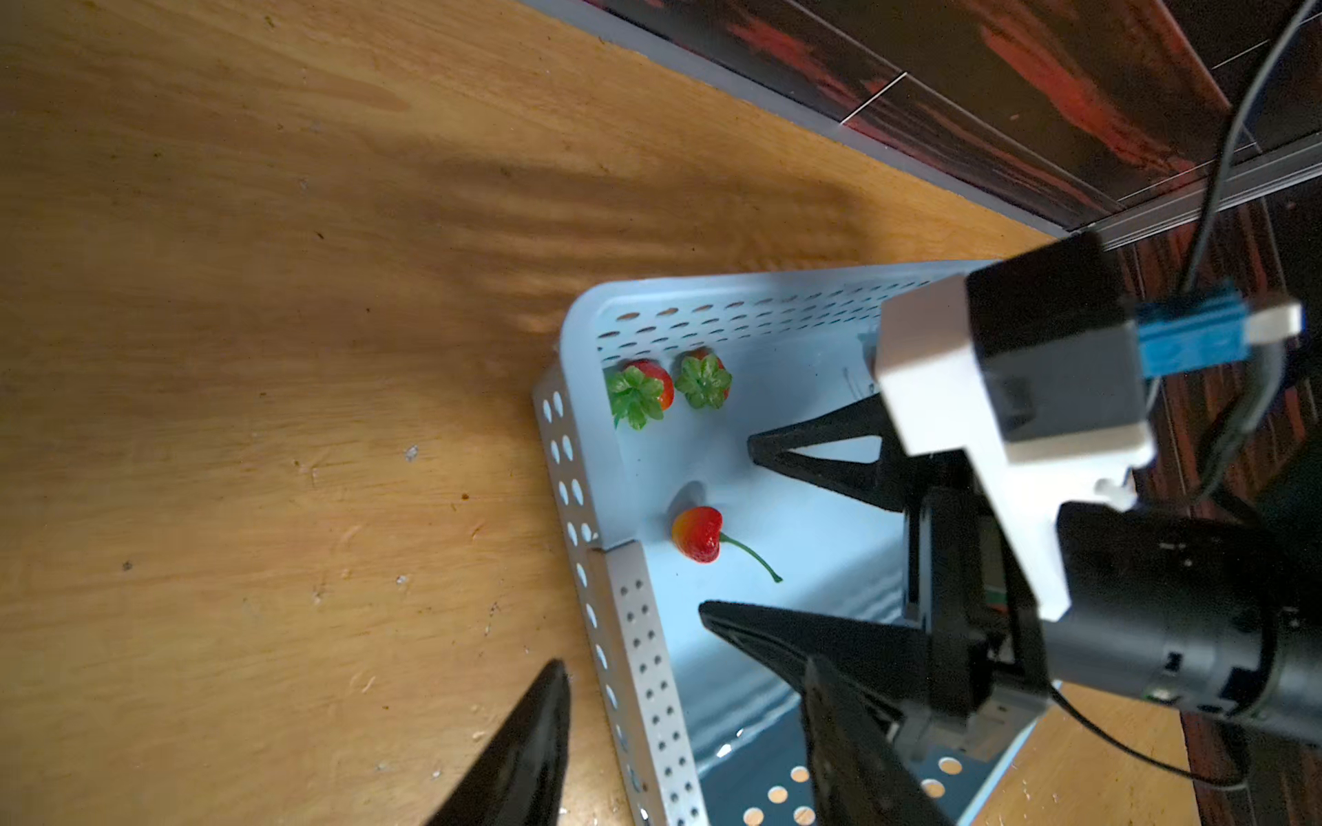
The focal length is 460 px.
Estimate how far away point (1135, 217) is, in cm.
62.1
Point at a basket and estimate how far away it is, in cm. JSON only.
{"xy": [699, 710], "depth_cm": 22.1}
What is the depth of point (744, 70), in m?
0.32
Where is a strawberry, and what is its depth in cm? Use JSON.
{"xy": [640, 388], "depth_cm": 20.9}
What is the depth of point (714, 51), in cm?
29.9
